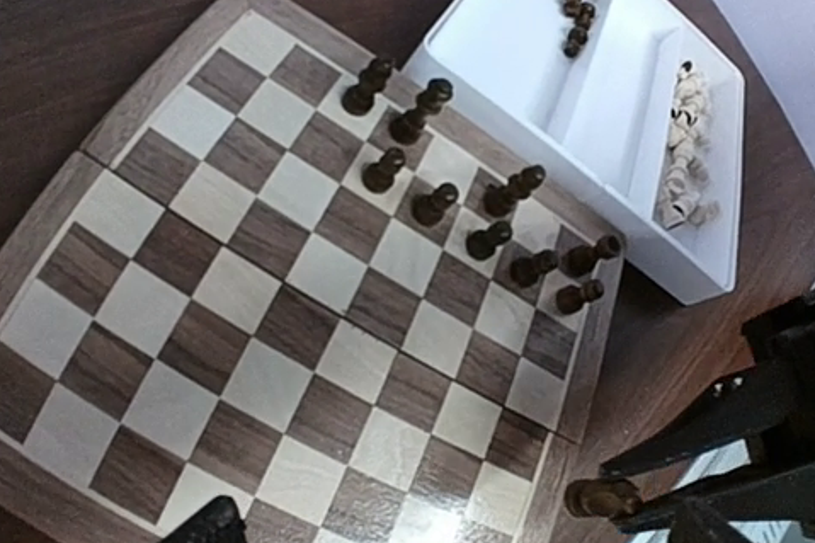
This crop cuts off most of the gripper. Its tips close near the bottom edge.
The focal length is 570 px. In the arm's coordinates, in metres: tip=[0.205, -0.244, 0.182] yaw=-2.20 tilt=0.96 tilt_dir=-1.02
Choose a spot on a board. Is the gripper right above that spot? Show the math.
Board: at (239, 324)
Spot straight below the gripper: (285, 502)
Gap right in the image ≈ -0.027 m
Gap up in the image ≈ 0.072 m
Image right, in the arm's axes = (cos(yaw), sin(yaw)) = (cos(-2.20), sin(-2.20)) = (-0.589, -0.808)
Image up, in the arm's axes = (-sin(yaw), cos(yaw)) = (0.808, -0.589)
Move = gap right · image right + gap up · image up = -0.027 · (-0.589, -0.808) + 0.072 · (0.808, -0.589) = (0.074, -0.021) m
Goal = tip + move = (0.205, -0.244) + (0.074, -0.021) = (0.279, -0.265) m
Distance to move = √(0.074² + (-0.021)²) = 0.077 m
Lined up (within 0.02 m)? 0.077 ≥ 0.02, so no
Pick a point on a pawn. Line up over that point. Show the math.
Pawn: at (484, 242)
Spot straight below the gripper: (285, 502)
Gap right in the image ≈ 0.086 m
Gap up in the image ≈ 0.131 m
Image right, in the arm's axes = (cos(yaw), sin(yaw)) = (cos(-2.20), sin(-2.20)) = (-0.589, -0.808)
Image up, in the arm's axes = (-sin(yaw), cos(yaw)) = (0.808, -0.589)
Move = gap right · image right + gap up · image up = 0.086 · (-0.589, -0.808) + 0.131 · (0.808, -0.589) = (0.055, -0.147) m
Goal = tip + move = (0.205, -0.244) + (0.055, -0.147) = (0.260, -0.391) m
Distance to move = √(0.055² + (-0.147)²) = 0.157 m
Lined up already (within 0.02 m)? 0.157 ≥ 0.02, so no
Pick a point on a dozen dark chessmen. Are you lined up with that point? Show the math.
Dozen dark chessmen: at (431, 205)
Spot straight below the gripper: (285, 502)
Gap right in the image ≈ 0.055 m
Gap up in the image ≈ 0.143 m
Image right, in the arm's axes = (cos(yaw), sin(yaw)) = (cos(-2.20), sin(-2.20)) = (-0.589, -0.808)
Image up, in the arm's axes = (-sin(yaw), cos(yaw)) = (0.808, -0.589)
Move = gap right · image right + gap up · image up = 0.055 · (-0.589, -0.808) + 0.143 · (0.808, -0.589) = (0.083, -0.129) m
Goal = tip + move = (0.205, -0.244) + (0.083, -0.129) = (0.288, -0.373) m
Distance to move = √(0.083² + (-0.129)²) = 0.153 m
Lined up (within 0.02 m)? 0.153 ≥ 0.02, so no
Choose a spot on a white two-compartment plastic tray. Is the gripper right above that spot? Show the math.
White two-compartment plastic tray: at (560, 94)
Spot straight below the gripper: (285, 502)
Gap right in the image ≈ 0.173 m
Gap up in the image ≈ 0.282 m
Image right, in the arm's axes = (cos(yaw), sin(yaw)) = (cos(-2.20), sin(-2.20)) = (-0.589, -0.808)
Image up, in the arm's axes = (-sin(yaw), cos(yaw)) = (0.808, -0.589)
Move = gap right · image right + gap up · image up = 0.173 · (-0.589, -0.808) + 0.282 · (0.808, -0.589) = (0.126, -0.306) m
Goal = tip + move = (0.205, -0.244) + (0.126, -0.306) = (0.331, -0.550) m
Distance to move = √(0.126² + (-0.306)²) = 0.331 m
Lined up (within 0.02 m)? 0.331 ≥ 0.02, so no
